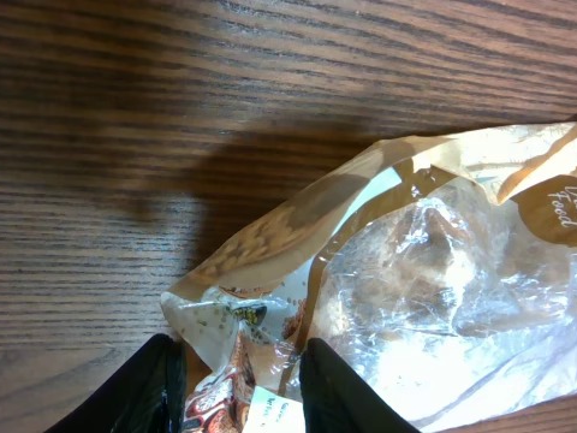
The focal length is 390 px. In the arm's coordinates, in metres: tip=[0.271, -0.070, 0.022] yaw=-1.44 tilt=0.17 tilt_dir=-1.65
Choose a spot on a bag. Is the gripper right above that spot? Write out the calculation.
Bag: at (430, 265)
Going straight down, the gripper lands at: (235, 355)
Gap right in the picture ≈ 0.059 m
Gap up in the picture ≈ 0.010 m
Picture right, in the arm's axes = (cos(yaw), sin(yaw)) = (cos(-1.44), sin(-1.44)) = (0.130, -0.991)
Picture up, in the arm's axes = (-sin(yaw), cos(yaw)) = (0.991, 0.130)
Move = gap right × picture right + gap up × picture up = 0.059 × (0.130, -0.991) + 0.010 × (0.991, 0.130) = (0.018, -0.057) m
Target = tip + move = (0.271, -0.070) + (0.018, -0.057) = (0.289, -0.127) m
Length of the move = √(0.018² + (-0.057)²) = 0.060 m
Lined up (within 0.02 m)? 0.060 ≥ 0.02, so no
